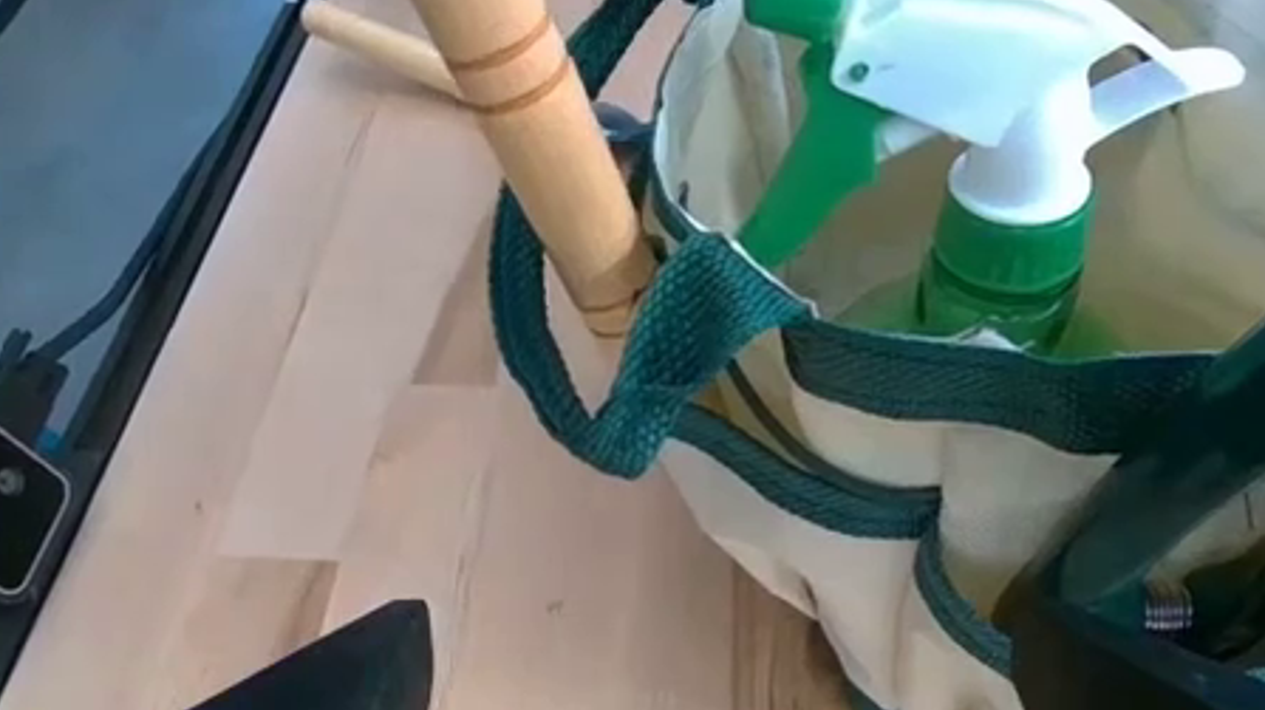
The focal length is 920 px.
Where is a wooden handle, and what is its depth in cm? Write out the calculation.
Pixel: (482, 7)
Opposite edges: (496, 156), (590, 109)
Apparent size = √((590 − 496)² + (156 − 109)²) = 105 px
Physical size ≈ 1.6 cm
Depth = focal length × physical size ÷ apparent size = 920 × 1.6 ÷ 105 = 14.0 cm
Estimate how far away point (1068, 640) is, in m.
0.094
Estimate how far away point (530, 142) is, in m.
0.141
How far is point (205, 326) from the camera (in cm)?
35.3
